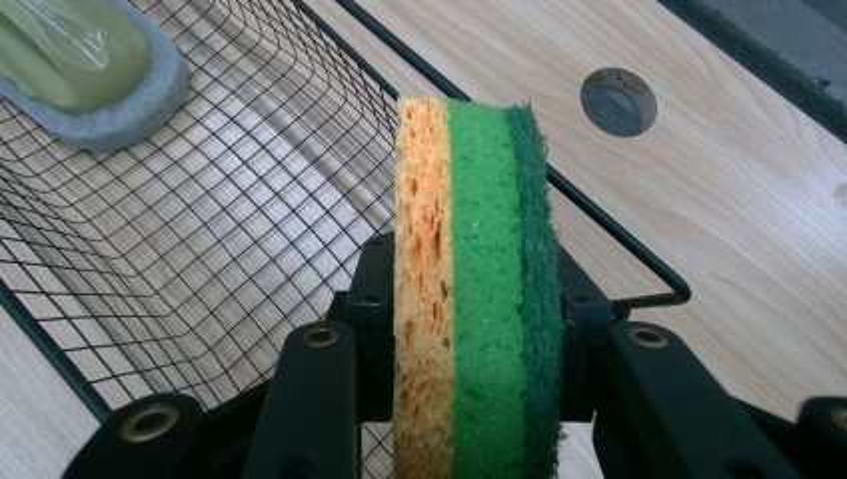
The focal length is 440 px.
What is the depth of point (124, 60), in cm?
21.4
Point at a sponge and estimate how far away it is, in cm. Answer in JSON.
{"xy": [478, 314], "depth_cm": 6.8}
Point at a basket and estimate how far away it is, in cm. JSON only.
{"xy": [180, 242], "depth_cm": 22.3}
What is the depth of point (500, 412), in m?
0.066
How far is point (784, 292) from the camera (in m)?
0.244
